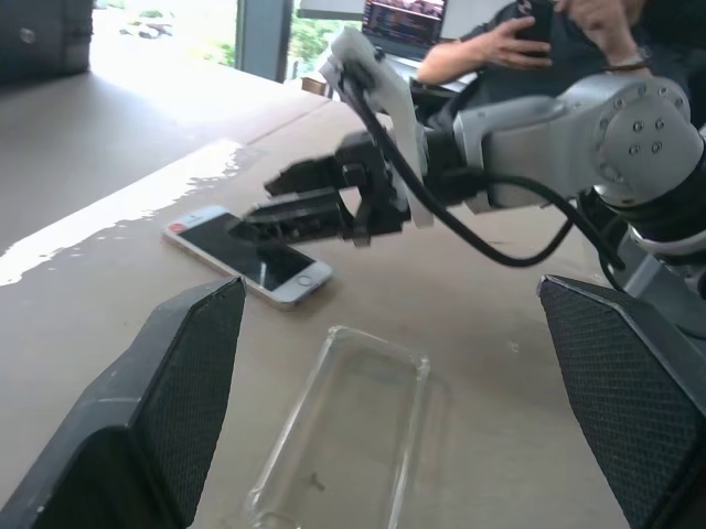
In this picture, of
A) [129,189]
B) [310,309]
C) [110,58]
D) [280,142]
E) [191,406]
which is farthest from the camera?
[110,58]

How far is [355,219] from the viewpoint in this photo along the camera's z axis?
266mm

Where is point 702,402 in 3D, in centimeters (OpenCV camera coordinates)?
(4.7, 1.8, 5.7)

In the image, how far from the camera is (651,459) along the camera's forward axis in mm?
64

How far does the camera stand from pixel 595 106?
22.0 cm

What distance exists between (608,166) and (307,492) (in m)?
0.226

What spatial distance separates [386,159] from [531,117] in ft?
0.258

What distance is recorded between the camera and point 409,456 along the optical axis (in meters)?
0.208

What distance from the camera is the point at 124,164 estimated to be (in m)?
0.377

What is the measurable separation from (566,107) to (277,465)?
0.228 m

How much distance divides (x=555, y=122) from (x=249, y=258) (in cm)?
20.6

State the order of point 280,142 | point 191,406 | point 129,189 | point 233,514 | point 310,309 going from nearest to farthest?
1. point 191,406
2. point 233,514
3. point 310,309
4. point 129,189
5. point 280,142

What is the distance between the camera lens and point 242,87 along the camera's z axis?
0.614 m

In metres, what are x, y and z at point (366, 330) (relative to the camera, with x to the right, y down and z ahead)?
(0.009, 0.040, 0.272)

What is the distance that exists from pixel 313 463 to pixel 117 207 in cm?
24.3

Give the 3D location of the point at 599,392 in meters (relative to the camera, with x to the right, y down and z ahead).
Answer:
(0.044, 0.023, 0.077)

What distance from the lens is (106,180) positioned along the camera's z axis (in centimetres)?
35.2

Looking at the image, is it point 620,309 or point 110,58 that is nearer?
point 620,309

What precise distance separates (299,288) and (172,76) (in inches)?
18.64

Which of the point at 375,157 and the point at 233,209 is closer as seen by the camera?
the point at 375,157

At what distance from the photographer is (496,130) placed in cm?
23.1

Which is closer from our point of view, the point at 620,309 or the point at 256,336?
the point at 620,309

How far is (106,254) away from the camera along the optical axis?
0.281 metres
